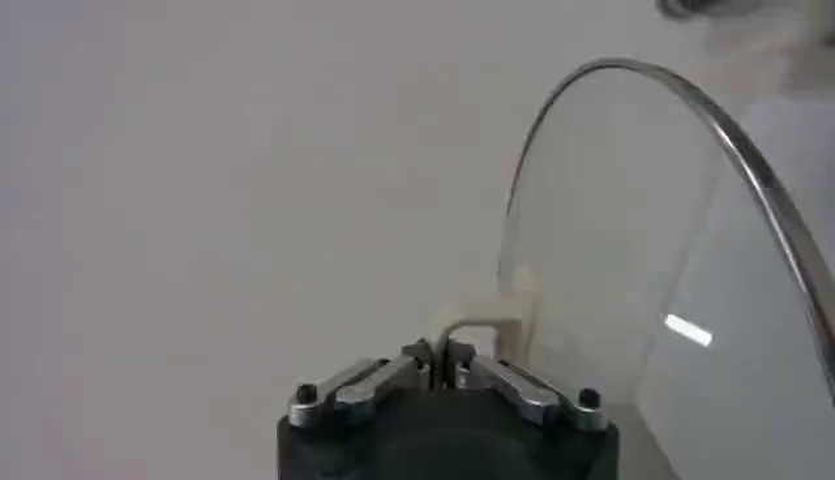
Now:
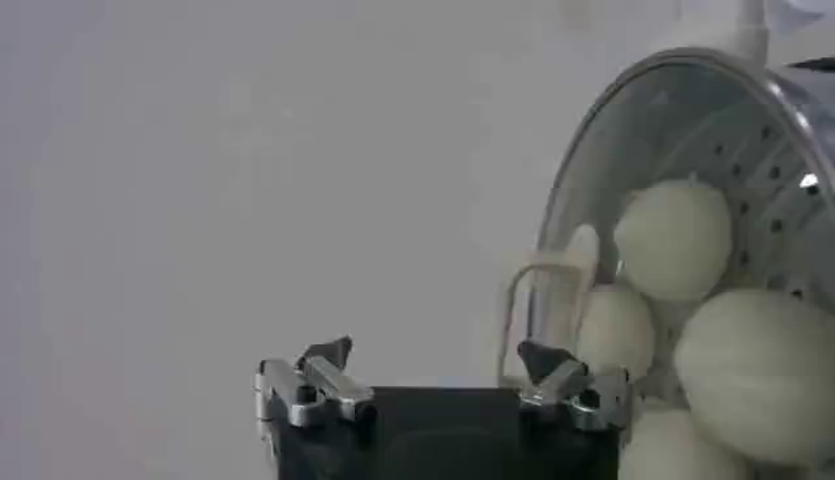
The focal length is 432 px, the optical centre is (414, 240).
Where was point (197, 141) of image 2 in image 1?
out of view
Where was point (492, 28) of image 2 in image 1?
out of view
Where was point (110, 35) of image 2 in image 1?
out of view
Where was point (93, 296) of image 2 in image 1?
out of view
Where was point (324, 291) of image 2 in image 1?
out of view
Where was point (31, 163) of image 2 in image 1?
out of view
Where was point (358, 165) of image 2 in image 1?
out of view
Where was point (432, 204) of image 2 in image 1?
out of view
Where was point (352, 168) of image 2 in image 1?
out of view
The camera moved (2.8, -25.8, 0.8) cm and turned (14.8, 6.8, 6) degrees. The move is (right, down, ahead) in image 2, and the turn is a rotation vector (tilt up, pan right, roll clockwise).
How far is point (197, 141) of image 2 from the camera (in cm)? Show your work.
Match in image 1: out of view, so can't triangulate
Depth by eye ~ 56.0 cm
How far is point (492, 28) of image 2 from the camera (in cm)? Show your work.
Match in image 1: out of view, so can't triangulate
Depth by eye ~ 54.6 cm
